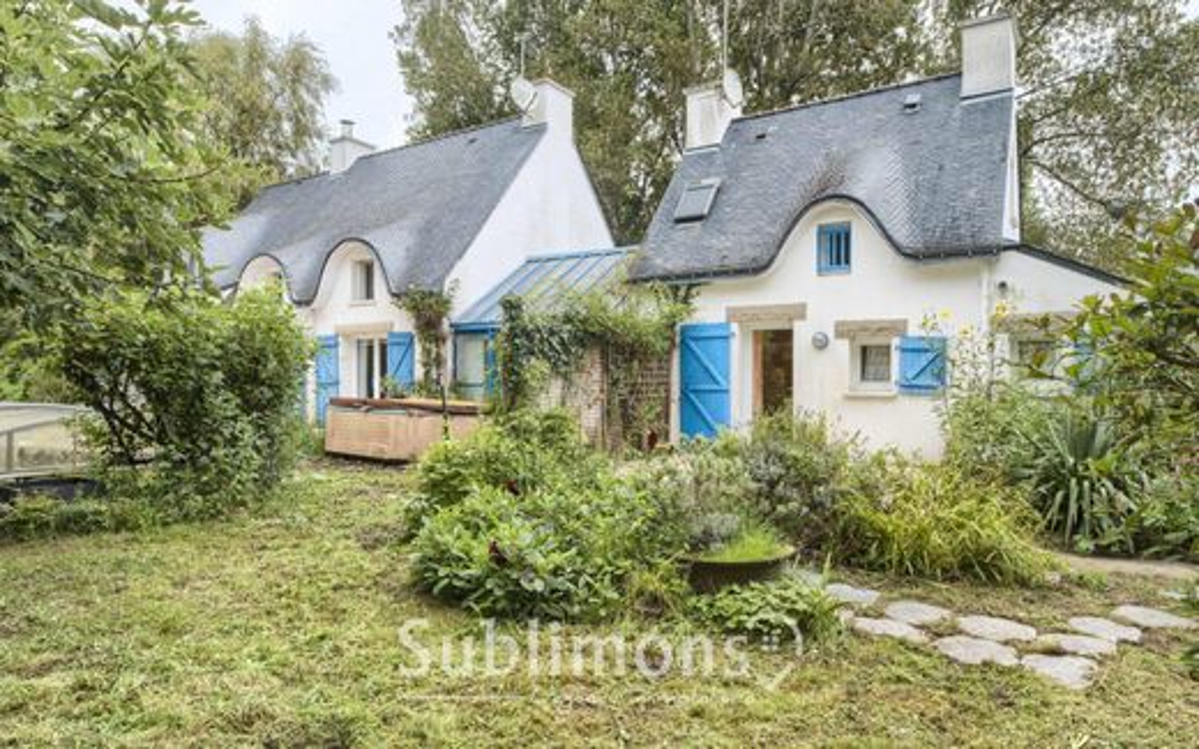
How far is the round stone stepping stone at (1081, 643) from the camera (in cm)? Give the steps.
Endpoints: (1036, 639), (1116, 649)
Real size: about 40.4 cm
Size in pixels = sqrt((1116 - 1036)^2 + (649 - 639)^2) = 81 px
Focal length: about 730 px
Depth = focal length * real size / size in pixels = 730 * 40.4 / 81 = 364.1 cm
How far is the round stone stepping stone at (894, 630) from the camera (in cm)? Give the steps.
Endpoints: (850, 622), (928, 636)
Real size: about 41.2 cm
Size in pixels = sqrt((928 - 850)^2 + (636 - 622)^2) = 79 px
Depth = focal length * real size / size in pixels = 730 * 41.2 / 79 = 380.7 cm
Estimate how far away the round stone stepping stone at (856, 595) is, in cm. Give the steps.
Endpoints: (825, 589), (878, 600)
Real size: about 32.9 cm
Size in pixels = sqrt((878 - 825)^2 + (600 - 589)^2) = 54 px
Depth = focal length * real size / size in pixels = 730 * 32.9 / 54 = 444.8 cm
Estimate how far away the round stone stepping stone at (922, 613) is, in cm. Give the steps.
Endpoints: (888, 604), (948, 619)
Real size: about 34.5 cm
Size in pixels = sqrt((948 - 888)^2 + (619 - 604)^2) = 62 px
Depth = focal length * real size / size in pixels = 730 * 34.5 / 62 = 406.2 cm
